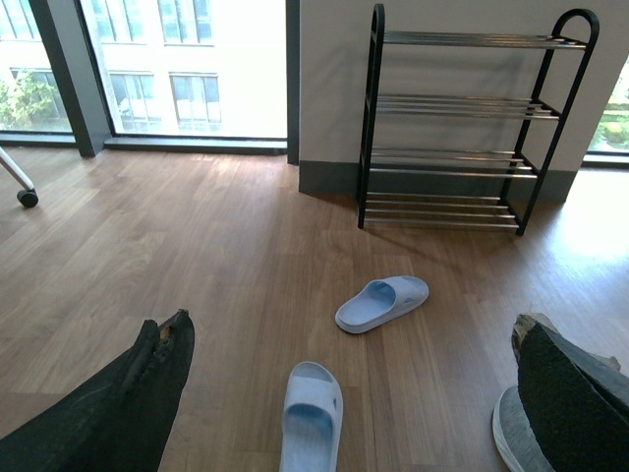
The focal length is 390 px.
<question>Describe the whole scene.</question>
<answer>A bright room with large windows has a wood-look floor and an empty black-framed rack with metal bars against a white wall. Two light blue slides lie apart on the floor, with a grey shoe partly hidden at the lower right. Two dark gripper fingers reach in from the bottom corners, and a wheeled leg shows at the left edge.</answer>
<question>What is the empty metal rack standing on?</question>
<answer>The wood-look floor</answer>
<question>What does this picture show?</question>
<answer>A wood-look floor with light blue slides and a grey shoe lying on it, an empty rack by the wall, and dark gripper fingers at the lower edges.</answer>
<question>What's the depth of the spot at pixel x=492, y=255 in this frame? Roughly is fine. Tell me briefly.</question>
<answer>That's 1.06 m.</answer>
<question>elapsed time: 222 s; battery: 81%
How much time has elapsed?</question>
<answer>222 s</answer>
